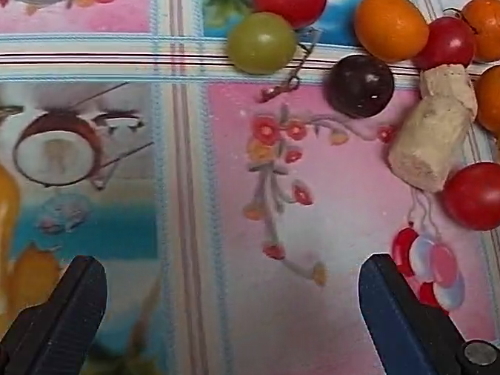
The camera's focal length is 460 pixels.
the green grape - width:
0.028 m
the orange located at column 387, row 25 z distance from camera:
0.188 m
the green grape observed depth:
0.175 m
